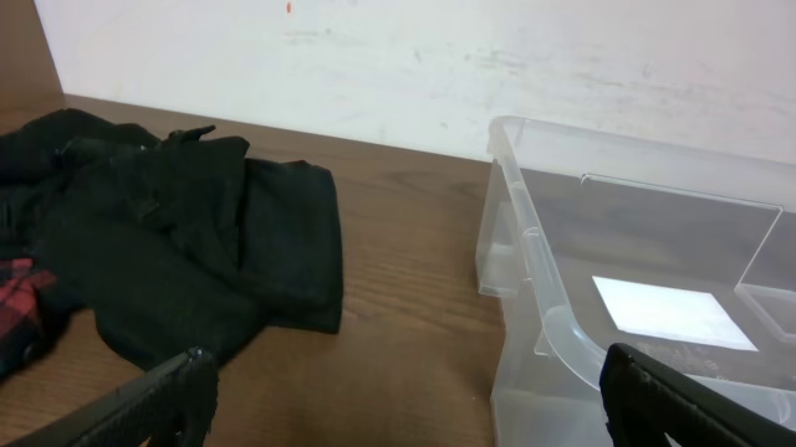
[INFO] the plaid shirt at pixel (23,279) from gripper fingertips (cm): 29
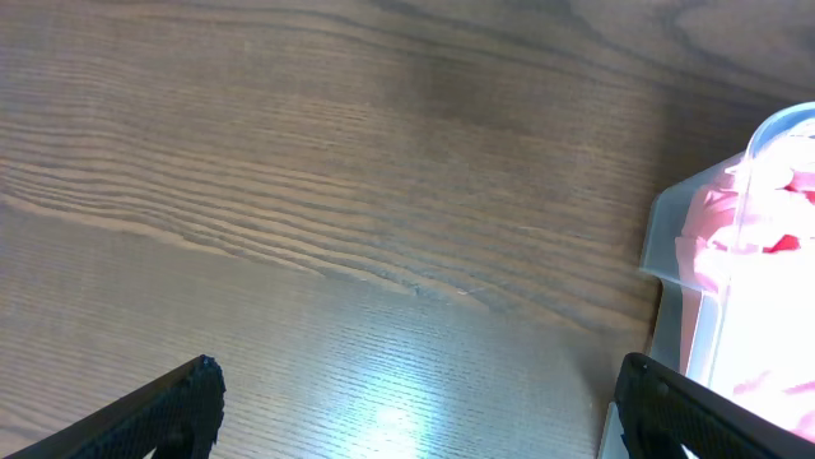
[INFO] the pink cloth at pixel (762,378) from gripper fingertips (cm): 24
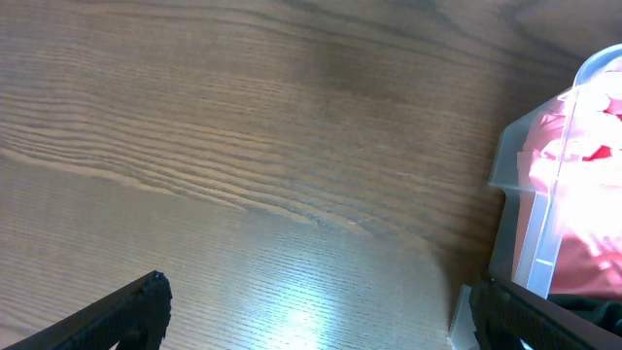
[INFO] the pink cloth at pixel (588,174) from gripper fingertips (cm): 22
